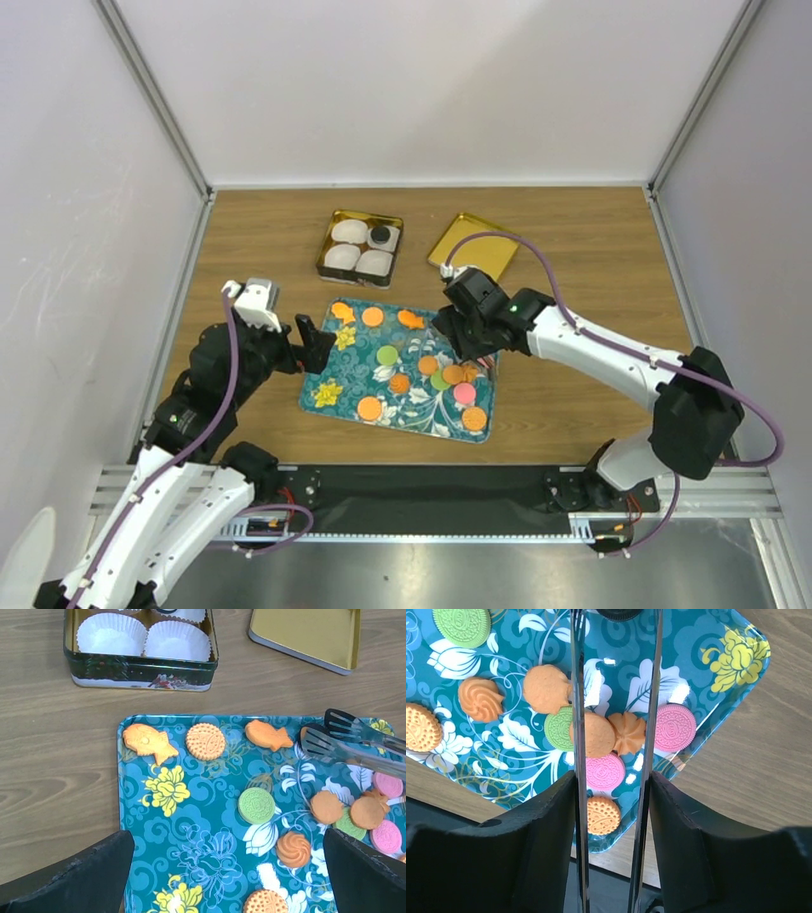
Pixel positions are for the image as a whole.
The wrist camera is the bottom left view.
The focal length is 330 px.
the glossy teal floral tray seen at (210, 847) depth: 36.2 centimeters.
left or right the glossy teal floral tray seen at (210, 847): Left.
